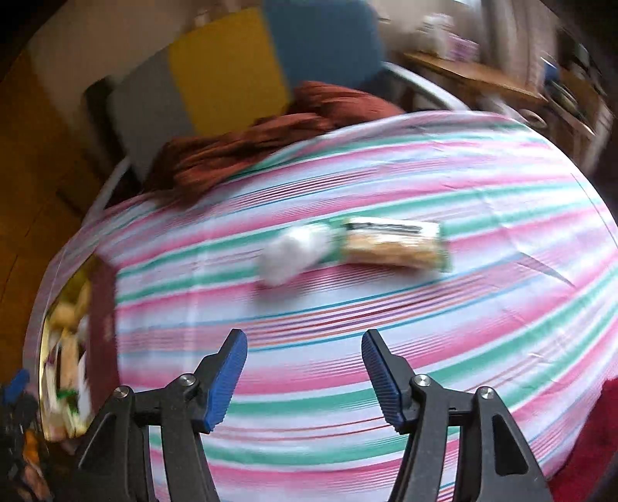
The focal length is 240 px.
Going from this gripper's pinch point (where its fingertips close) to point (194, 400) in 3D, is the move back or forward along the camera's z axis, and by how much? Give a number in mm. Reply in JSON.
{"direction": "back", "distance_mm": 64}

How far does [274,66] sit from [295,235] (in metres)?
0.766

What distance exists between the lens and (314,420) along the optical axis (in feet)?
0.515

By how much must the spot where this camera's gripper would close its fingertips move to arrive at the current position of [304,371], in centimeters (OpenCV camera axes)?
(-0.1, 4.6, 5.2)

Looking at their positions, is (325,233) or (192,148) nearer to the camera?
(325,233)

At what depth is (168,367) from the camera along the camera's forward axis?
0.203 meters

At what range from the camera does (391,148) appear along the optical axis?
30.1cm

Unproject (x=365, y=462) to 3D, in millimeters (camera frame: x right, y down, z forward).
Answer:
(46, 144, 129)

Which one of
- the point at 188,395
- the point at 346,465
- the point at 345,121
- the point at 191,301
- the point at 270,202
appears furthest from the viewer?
the point at 345,121

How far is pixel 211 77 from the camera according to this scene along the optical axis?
588 mm

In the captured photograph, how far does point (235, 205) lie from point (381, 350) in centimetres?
27.7

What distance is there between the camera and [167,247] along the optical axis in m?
0.297

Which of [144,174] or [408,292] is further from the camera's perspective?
[144,174]

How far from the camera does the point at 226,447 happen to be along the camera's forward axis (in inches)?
6.01

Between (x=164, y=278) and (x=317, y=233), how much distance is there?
203 millimetres

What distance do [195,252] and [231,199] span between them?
0.092 m

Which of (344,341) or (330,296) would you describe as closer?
(344,341)

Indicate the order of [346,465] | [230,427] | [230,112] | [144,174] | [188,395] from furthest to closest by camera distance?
1. [144,174]
2. [230,112]
3. [230,427]
4. [346,465]
5. [188,395]

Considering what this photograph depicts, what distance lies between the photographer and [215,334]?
21.3 centimetres

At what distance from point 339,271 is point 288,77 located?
0.777m

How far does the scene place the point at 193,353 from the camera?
0.678ft

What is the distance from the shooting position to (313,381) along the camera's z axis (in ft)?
0.574

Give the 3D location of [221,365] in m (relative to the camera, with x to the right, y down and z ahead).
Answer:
(-0.032, 0.037, 0.083)

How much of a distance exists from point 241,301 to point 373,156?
0.259m

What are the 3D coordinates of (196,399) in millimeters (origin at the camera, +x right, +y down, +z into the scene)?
(-36, 44, 65)

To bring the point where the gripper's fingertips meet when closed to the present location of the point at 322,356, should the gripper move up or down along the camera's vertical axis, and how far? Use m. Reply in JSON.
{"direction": "down", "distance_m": 0.035}

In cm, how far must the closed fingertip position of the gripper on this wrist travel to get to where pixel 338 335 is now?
7.0
